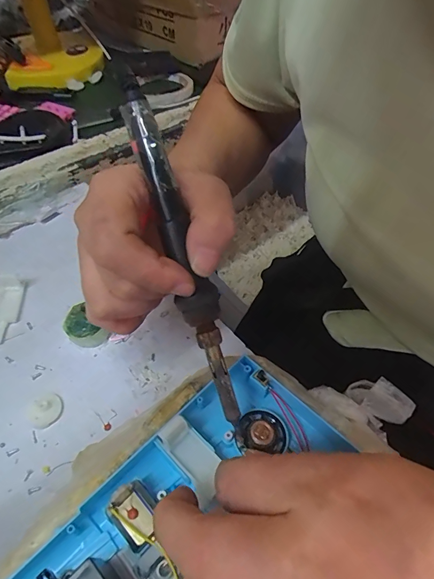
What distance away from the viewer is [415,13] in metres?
0.166

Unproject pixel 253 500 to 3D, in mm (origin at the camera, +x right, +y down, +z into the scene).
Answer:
(14, 81, 140)

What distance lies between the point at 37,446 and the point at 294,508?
0.179 metres

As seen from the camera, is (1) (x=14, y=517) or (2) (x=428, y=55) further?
(1) (x=14, y=517)

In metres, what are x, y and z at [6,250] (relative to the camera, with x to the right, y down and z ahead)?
(-0.198, -0.036, 0.342)

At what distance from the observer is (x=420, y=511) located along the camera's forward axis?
0.127 meters

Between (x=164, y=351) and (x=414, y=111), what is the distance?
0.701 ft

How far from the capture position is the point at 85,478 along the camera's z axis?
0.188m

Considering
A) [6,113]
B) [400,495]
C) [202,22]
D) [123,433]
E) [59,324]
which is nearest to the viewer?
[400,495]

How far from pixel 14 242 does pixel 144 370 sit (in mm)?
195

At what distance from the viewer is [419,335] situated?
0.270 metres

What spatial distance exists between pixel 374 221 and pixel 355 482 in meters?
0.146

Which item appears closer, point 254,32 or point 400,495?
point 400,495

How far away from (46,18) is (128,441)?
2.275 feet

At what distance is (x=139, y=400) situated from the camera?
0.253m

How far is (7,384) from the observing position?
0.850 feet

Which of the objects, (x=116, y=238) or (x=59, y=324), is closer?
(x=116, y=238)

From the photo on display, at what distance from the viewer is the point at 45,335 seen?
28.5cm

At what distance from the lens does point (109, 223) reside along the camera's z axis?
0.157 meters

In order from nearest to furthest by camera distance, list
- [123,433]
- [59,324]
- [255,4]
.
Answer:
1. [123,433]
2. [255,4]
3. [59,324]

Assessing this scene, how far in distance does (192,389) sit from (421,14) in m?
0.218

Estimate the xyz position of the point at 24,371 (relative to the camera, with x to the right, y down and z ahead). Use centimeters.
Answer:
(-14.0, 5.9, 26.5)

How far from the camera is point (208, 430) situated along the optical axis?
8.34 inches
